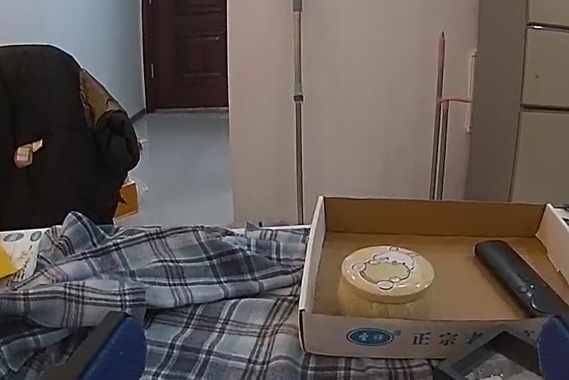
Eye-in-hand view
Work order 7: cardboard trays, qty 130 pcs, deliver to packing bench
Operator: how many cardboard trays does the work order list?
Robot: The work order lists 130 pcs.
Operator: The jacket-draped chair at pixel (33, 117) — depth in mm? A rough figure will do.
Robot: 1214 millimeters.
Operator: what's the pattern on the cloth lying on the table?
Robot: It has a plaid check pattern.
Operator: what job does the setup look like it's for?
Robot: maybe sorting items into a box
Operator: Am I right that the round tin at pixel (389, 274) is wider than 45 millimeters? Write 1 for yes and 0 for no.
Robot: 1
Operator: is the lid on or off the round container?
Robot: lid is on
